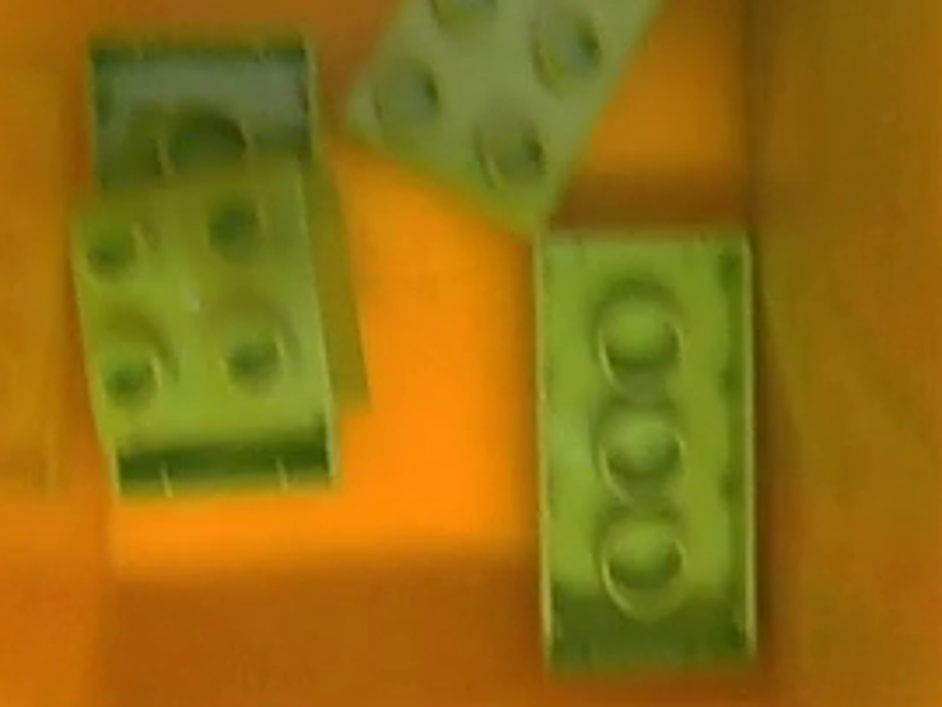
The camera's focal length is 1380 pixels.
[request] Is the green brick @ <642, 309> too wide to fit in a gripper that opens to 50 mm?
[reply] No
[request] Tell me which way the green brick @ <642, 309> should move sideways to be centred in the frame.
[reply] Left
